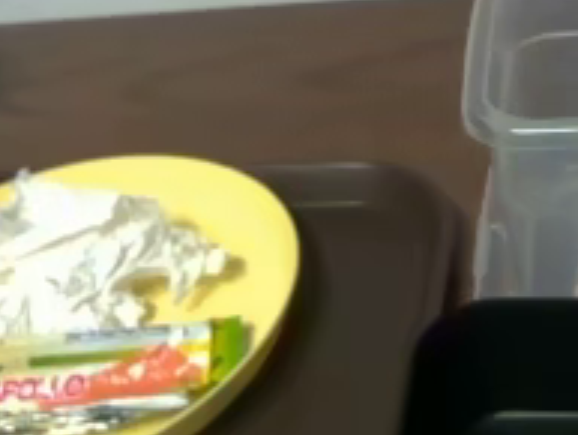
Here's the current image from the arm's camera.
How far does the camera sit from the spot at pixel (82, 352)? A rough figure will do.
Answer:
Around 366 mm.
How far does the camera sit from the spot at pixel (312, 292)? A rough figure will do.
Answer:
Around 385 mm.
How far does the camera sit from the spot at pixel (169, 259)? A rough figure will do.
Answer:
Around 387 mm.
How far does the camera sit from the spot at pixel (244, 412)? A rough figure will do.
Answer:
Around 342 mm.
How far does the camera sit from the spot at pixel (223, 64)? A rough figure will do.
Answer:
Around 575 mm.
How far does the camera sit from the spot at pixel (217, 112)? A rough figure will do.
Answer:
Around 528 mm.
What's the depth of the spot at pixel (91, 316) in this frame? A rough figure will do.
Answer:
I'd estimate 377 mm.
